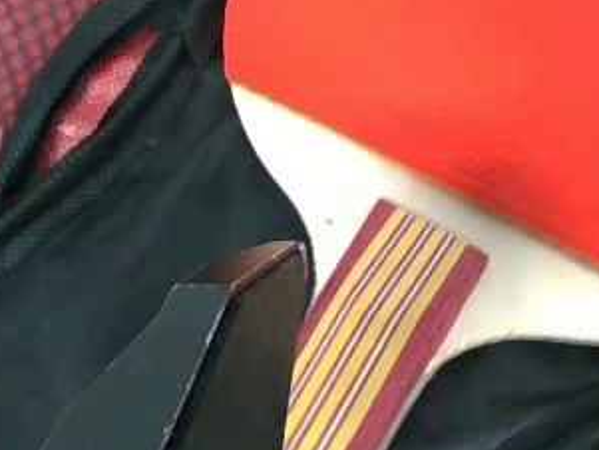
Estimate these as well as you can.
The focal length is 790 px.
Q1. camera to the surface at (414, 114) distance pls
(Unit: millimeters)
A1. Approximately 166 millimeters

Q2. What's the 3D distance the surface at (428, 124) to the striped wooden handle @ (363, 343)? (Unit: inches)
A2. Approximately 1.9 inches

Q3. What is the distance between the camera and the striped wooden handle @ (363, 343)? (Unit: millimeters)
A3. Approximately 160 millimeters

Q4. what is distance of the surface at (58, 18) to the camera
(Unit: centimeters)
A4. Approximately 19.5 centimeters

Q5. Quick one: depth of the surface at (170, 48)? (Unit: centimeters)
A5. Approximately 18.9 centimeters

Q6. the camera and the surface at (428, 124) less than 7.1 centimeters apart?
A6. No

